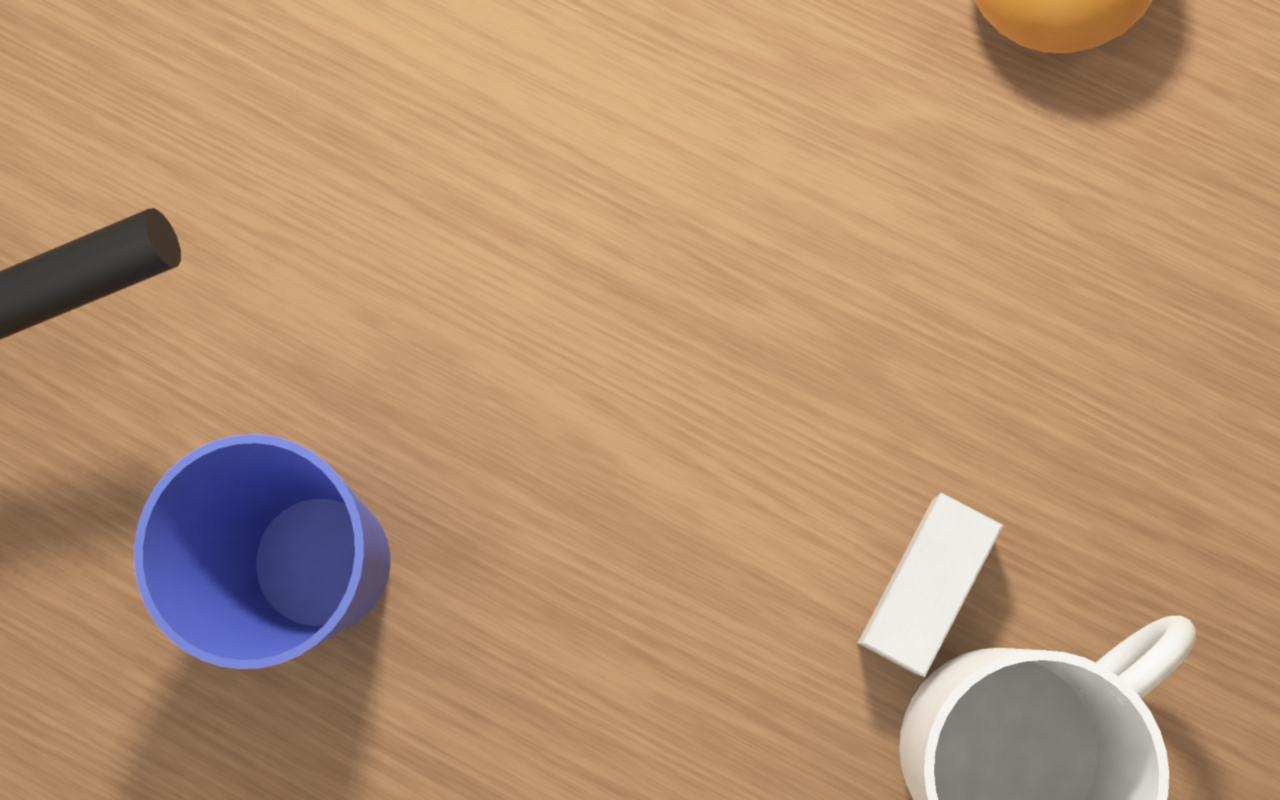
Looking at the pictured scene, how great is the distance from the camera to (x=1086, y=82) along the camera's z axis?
70.6 cm

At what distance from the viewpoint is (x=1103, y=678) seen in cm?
56.9

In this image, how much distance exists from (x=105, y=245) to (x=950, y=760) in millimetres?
361

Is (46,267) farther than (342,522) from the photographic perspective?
No

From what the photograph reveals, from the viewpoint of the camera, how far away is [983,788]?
669mm

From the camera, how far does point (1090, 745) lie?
2.193 feet

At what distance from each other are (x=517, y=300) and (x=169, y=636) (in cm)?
19.6

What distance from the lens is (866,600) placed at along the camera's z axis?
0.686 meters

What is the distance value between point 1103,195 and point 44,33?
0.441 metres

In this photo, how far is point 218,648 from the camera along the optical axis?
613mm

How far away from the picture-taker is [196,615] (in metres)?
0.630

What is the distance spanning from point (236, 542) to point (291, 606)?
36mm

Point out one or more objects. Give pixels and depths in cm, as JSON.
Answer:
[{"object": "cup", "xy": [257, 553], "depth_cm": 70.2}]

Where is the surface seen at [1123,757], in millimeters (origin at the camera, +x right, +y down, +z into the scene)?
(169, 125, 619)

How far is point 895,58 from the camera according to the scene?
71.3 centimetres

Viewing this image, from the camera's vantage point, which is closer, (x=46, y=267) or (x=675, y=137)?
(x=46, y=267)

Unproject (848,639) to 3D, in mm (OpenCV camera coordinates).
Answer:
(81, 93, 684)

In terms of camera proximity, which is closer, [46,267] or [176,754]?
[46,267]
